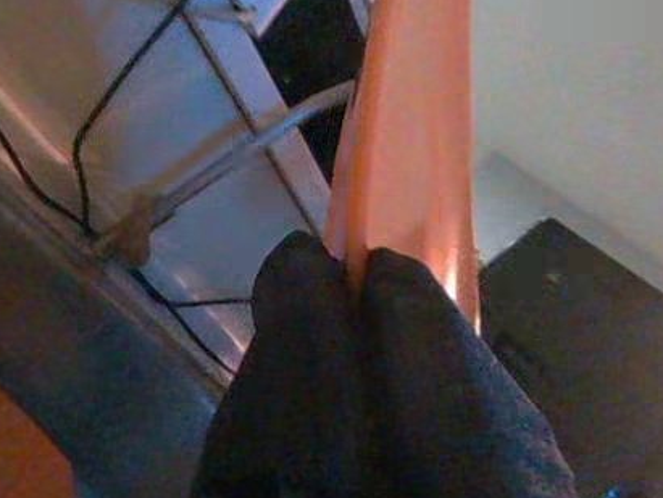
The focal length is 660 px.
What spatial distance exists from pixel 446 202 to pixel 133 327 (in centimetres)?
48.0

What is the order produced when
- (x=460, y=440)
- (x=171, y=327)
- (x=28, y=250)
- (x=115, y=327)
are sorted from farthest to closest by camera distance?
(x=171, y=327) → (x=115, y=327) → (x=28, y=250) → (x=460, y=440)

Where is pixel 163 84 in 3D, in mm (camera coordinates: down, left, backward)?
(-149, 151, -576)

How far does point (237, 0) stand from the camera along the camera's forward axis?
0.528m

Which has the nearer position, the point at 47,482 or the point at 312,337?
the point at 312,337

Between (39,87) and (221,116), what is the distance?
16.9 centimetres

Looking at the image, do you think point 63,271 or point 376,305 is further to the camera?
point 63,271

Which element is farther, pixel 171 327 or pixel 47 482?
pixel 171 327

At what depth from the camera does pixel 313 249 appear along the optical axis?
0.088m

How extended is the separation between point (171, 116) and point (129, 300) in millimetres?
188

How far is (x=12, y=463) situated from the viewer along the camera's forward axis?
1.713 ft

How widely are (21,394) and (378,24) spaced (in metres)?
0.580

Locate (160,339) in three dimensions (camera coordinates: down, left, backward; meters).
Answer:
(0.092, 0.173, -0.654)

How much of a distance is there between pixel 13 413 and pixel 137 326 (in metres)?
0.133

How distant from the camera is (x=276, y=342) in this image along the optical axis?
0.070 meters

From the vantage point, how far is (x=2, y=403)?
21.28 inches

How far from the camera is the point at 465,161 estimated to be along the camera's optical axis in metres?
0.218

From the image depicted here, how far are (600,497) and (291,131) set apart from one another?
1.534 ft

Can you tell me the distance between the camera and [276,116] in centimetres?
63.1

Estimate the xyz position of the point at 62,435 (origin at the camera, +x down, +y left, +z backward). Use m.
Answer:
(0.181, 0.260, -0.618)

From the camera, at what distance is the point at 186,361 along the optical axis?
0.692 metres

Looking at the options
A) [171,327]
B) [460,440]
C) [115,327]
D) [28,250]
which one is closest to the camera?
[460,440]

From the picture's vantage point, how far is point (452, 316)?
77mm
